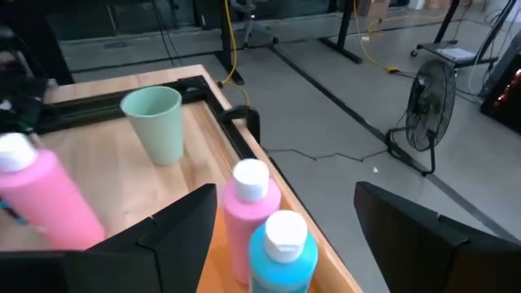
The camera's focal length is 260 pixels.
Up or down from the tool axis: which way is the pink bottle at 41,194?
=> Down
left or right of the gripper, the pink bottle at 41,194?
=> Left
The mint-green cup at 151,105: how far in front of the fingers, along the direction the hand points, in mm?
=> 311 mm
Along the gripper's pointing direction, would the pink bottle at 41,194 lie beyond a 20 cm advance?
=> Nope
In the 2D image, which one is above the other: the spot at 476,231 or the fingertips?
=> The fingertips
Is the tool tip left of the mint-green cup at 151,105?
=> Nope
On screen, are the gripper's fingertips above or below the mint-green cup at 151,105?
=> Below
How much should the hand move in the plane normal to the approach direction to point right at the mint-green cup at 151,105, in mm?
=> 191 mm to the left, 28 mm down
